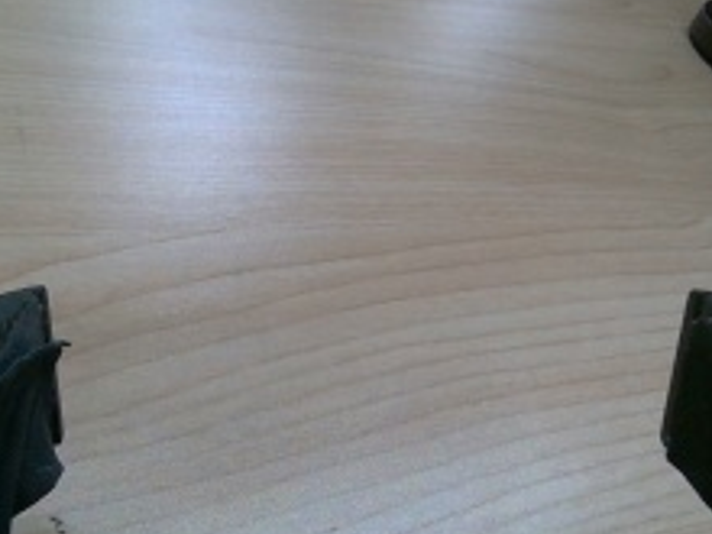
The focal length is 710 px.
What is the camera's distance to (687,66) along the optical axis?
340mm

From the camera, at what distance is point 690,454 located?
0.094 metres

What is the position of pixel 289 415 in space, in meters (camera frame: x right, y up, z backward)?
(-0.014, -0.030, -0.140)

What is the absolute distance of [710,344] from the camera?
0.299ft

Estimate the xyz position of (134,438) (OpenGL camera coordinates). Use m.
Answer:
(-0.041, -0.032, -0.126)

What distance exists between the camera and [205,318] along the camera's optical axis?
0.493ft

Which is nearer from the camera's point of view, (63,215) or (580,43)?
(63,215)

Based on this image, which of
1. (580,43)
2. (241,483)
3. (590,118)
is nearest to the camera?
(241,483)

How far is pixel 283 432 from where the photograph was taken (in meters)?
0.137

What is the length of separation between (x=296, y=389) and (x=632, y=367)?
89 mm

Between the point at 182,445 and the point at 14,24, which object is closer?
the point at 182,445

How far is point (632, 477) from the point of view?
0.512ft

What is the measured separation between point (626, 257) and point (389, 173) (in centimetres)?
7.4

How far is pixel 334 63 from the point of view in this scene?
0.245 m

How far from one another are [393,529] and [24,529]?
6.5 cm

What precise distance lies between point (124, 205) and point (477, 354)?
9.2cm

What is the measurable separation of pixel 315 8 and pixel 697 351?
8.52 inches

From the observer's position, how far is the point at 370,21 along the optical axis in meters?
0.277

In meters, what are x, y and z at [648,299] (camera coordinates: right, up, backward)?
(0.081, -0.009, -0.203)

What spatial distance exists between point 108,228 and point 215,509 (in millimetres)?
73

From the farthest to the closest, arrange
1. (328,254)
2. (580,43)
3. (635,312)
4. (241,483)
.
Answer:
(580,43)
(635,312)
(328,254)
(241,483)

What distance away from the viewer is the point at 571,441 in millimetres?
158
